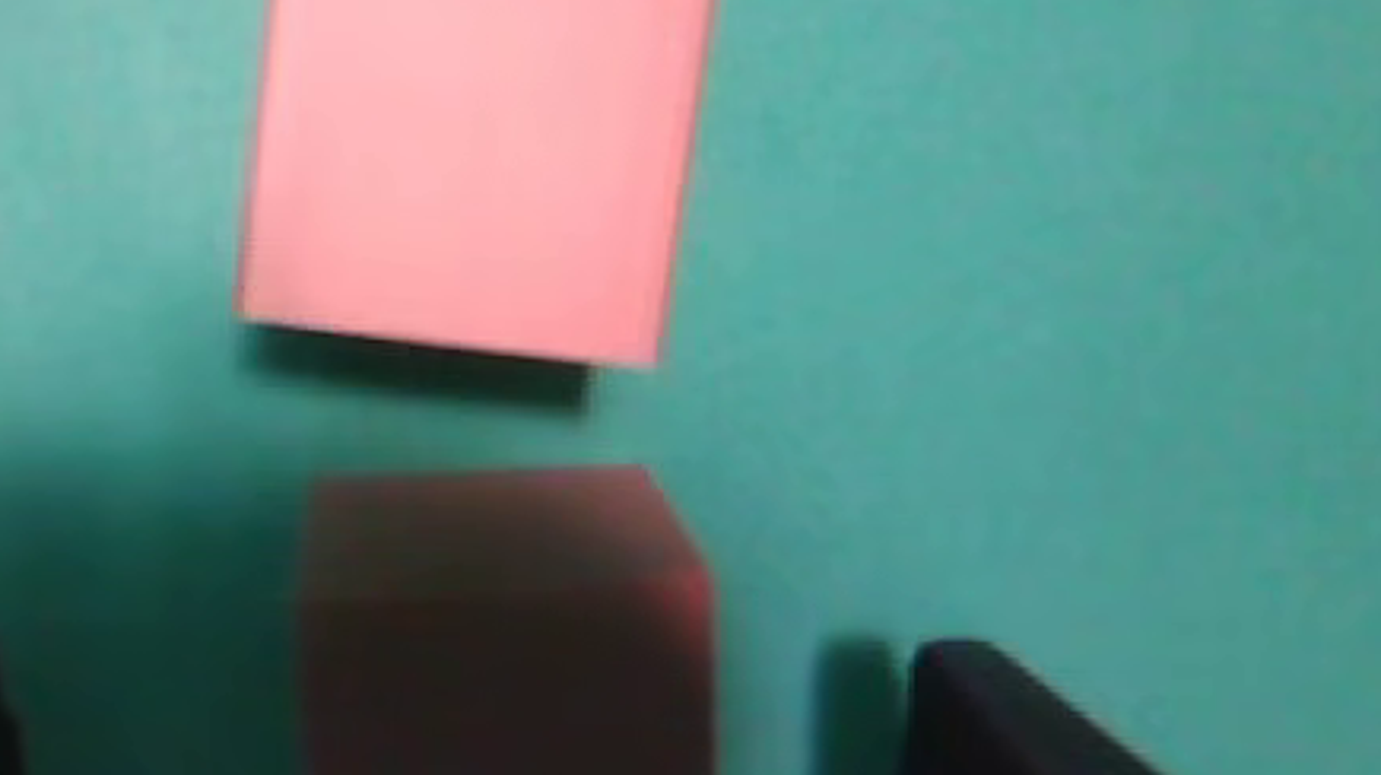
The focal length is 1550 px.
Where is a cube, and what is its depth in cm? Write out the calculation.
Position in the image: (484, 65)
Opposite edges: (260, 92), (689, 148)
Size in pixels = √((689 - 260)² + (148 - 92)²) = 433 px
Real size ≈ 3.0 cm
Distance = focal length × real size / size in pixels = 1550 × 3.0 / 433 = 10.7 cm
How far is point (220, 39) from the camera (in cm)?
13.4
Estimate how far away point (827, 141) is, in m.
0.14
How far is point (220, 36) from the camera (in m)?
0.13
